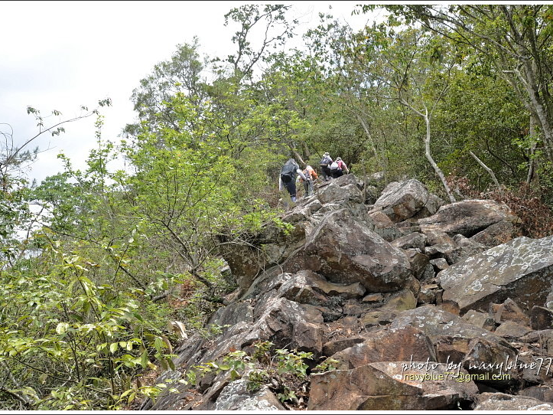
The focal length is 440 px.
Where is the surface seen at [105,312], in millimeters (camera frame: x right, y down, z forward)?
(-1494, 917, 3872)

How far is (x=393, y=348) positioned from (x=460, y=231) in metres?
7.21

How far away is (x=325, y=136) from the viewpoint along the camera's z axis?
86.8ft

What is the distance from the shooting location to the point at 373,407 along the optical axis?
3851 mm

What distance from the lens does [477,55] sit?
1042 cm

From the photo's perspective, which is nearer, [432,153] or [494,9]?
[494,9]

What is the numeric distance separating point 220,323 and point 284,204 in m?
10.8

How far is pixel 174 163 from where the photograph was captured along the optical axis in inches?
318

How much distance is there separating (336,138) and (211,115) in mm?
16992

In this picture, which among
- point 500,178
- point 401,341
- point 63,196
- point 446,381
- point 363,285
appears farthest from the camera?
point 500,178

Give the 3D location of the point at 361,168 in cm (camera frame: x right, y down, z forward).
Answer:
(457, -208, 2367)

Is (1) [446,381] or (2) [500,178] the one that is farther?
(2) [500,178]

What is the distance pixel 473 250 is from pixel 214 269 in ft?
18.8

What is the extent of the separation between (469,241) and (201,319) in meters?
6.06

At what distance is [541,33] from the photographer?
8688 millimetres

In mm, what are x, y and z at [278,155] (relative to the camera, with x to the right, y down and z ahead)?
(64, -2079, 17751)

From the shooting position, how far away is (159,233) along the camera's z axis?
8927 mm

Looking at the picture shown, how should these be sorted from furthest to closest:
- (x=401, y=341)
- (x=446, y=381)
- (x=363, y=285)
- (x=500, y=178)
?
(x=500, y=178), (x=363, y=285), (x=401, y=341), (x=446, y=381)

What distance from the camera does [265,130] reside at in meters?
13.8

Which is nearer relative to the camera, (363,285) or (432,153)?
(363,285)

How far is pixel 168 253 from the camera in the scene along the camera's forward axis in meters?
9.65

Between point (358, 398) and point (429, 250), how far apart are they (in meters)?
5.81

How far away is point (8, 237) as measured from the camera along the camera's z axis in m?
6.43
